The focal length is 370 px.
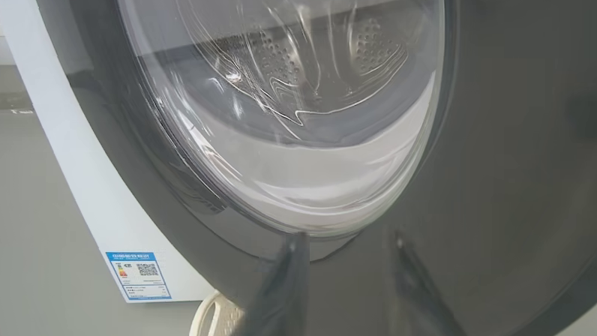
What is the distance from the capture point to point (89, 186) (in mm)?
497

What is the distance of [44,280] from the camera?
692mm

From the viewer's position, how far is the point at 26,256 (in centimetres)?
74.6

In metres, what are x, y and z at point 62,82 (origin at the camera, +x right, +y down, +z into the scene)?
(-0.243, -0.087, 0.429)

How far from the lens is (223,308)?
1.540 ft

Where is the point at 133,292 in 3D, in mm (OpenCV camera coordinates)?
(-253, 196, 600)

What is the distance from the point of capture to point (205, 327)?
46.2 centimetres

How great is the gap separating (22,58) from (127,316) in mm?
402

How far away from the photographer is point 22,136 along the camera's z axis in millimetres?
1172

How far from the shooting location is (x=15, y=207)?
0.88m

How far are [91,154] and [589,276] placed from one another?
0.50 meters

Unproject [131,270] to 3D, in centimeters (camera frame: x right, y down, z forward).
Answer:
(-24.4, 15.4, 57.5)

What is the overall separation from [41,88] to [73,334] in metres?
0.38

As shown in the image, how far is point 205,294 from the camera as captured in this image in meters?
0.60

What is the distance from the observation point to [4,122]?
125.6cm
